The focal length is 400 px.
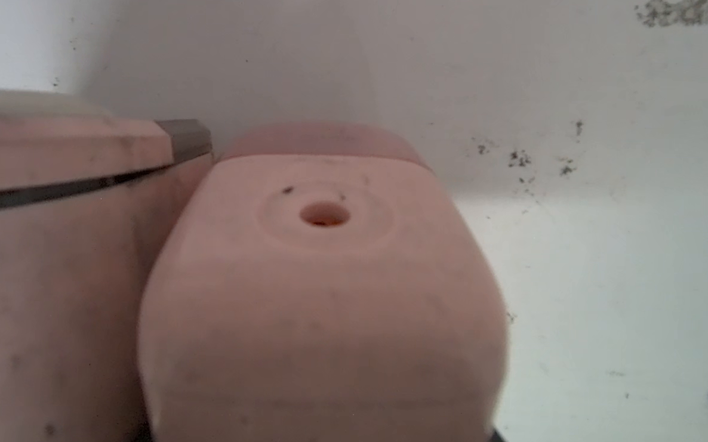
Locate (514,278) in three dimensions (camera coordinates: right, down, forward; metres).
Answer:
(0.056, 0.018, 0.153)

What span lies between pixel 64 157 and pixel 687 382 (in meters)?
0.21

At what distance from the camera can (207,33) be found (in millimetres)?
126

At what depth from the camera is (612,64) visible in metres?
0.14

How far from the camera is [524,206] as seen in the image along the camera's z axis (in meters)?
0.15

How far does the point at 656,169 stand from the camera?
14.8cm

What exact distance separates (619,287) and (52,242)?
0.17 m

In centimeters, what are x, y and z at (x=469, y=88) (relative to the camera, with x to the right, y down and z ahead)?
(3.9, -4.3, 13.7)

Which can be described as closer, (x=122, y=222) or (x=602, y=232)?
(x=122, y=222)

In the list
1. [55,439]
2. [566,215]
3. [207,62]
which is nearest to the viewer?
[55,439]

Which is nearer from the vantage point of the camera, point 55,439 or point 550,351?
point 55,439

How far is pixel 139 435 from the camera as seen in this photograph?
0.07m

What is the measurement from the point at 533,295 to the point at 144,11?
0.16 m

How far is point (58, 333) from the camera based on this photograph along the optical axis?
6.2 centimetres

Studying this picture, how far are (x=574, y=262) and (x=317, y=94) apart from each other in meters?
0.11

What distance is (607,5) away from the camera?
0.441 ft

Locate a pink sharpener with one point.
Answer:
(325, 312)

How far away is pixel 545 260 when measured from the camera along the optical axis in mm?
152
